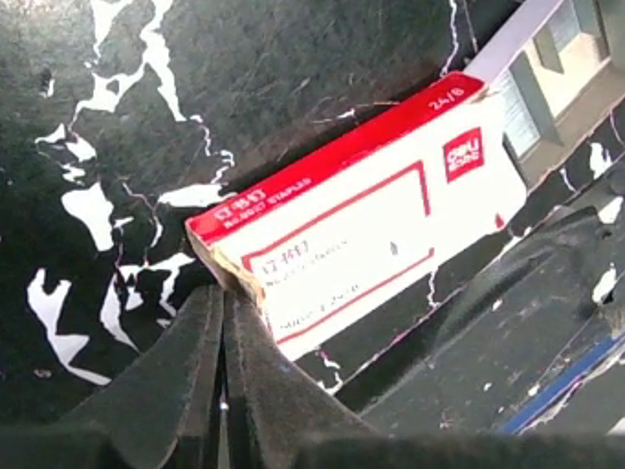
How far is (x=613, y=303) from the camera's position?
0.841ft

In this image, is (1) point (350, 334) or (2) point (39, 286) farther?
(1) point (350, 334)

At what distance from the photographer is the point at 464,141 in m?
0.151

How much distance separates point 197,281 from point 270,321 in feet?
0.056

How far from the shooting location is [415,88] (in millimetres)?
154

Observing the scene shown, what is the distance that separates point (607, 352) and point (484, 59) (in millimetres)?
152

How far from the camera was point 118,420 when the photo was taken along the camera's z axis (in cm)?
7.8

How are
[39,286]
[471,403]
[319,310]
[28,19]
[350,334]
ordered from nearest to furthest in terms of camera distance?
[28,19]
[39,286]
[319,310]
[350,334]
[471,403]

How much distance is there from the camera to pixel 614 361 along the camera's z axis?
0.891 feet

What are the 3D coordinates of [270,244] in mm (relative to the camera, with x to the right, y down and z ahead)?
(-8, 2, 136)

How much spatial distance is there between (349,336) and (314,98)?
6.7 centimetres

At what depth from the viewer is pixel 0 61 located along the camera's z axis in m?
0.103

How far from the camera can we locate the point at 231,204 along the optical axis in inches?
5.44

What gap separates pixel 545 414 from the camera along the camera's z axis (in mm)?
263

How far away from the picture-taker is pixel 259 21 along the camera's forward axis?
125 mm

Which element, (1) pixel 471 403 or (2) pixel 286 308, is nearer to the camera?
(2) pixel 286 308

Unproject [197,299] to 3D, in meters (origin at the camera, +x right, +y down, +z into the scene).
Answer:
(-0.022, 0.012, 0.132)

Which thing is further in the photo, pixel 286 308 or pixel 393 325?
pixel 393 325

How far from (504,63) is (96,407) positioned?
0.112 meters

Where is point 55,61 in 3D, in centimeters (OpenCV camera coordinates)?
(-4.0, -2.7, 10.8)

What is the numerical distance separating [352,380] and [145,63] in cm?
11.1

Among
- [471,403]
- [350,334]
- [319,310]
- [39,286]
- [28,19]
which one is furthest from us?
[471,403]

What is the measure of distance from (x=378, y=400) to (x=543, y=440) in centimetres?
17.7
